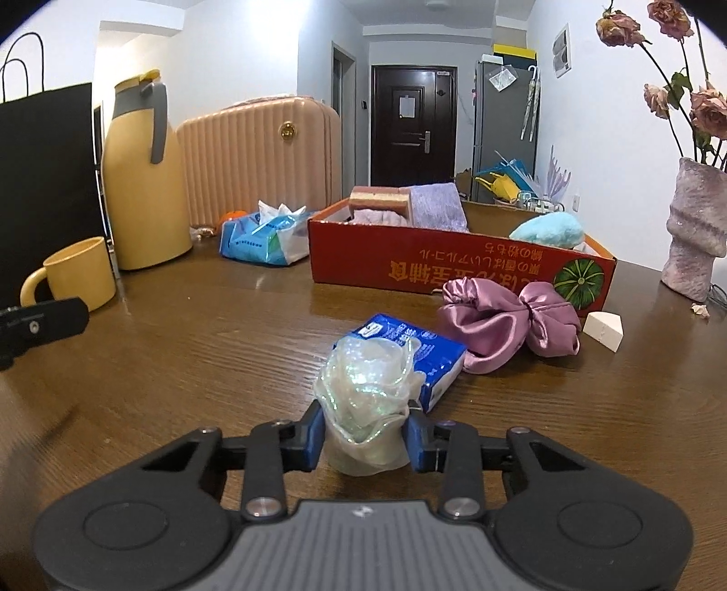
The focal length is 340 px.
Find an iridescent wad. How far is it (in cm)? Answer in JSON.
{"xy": [366, 405], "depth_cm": 12.0}
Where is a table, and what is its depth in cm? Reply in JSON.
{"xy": [182, 364], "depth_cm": 23.8}
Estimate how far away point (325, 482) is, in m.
0.157
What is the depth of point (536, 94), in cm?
206.0
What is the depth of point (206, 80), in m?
2.250
